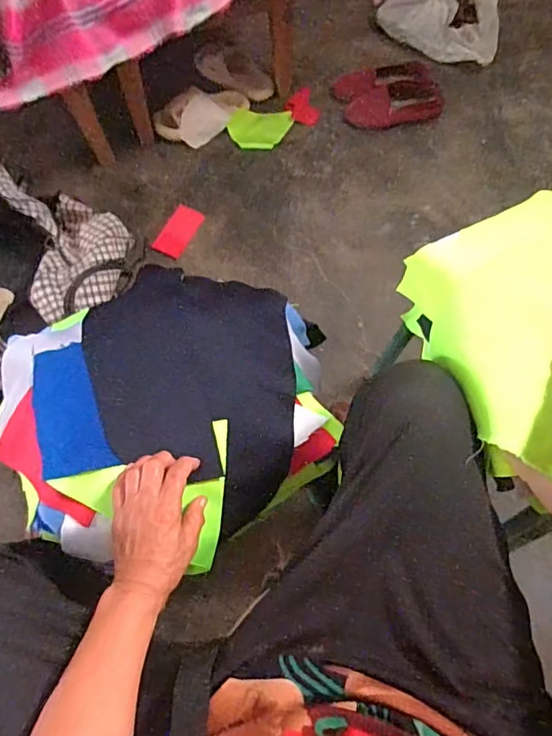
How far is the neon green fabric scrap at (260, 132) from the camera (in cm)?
117.0
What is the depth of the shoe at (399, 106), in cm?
118.4
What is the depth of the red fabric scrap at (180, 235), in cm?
109.1
